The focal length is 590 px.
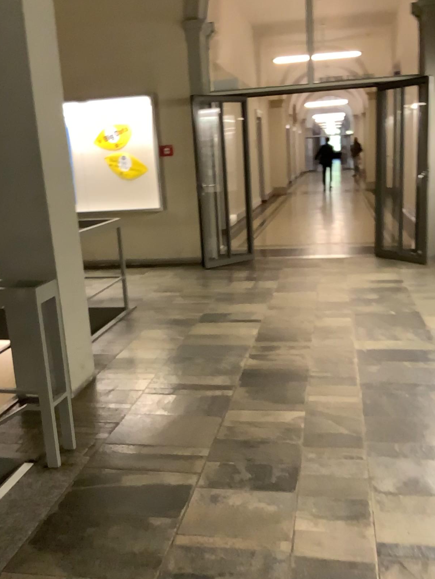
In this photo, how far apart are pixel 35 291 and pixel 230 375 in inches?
61.7

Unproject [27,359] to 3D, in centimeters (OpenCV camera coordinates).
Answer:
(-90, 33, 278)

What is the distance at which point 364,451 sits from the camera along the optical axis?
2.80m

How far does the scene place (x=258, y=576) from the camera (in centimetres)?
203

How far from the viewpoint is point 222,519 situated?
2.35 meters

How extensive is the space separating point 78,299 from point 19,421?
90 centimetres

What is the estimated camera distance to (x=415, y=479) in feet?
8.36

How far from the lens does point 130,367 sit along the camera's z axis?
13.7 ft

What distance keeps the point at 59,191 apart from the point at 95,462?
170cm

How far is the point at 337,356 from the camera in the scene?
13.4 ft

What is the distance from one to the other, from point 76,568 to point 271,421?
4.44 ft

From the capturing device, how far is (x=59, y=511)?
2.48m

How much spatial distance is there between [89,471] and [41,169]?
5.58 feet

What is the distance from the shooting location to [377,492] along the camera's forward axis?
8.08ft

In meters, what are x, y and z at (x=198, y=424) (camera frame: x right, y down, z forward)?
(-0.10, 0.74, 3.19)

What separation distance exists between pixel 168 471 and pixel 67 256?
64.2 inches

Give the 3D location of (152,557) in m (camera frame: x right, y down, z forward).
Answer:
(-0.24, 0.99, 2.16)

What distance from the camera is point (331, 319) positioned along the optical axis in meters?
4.93
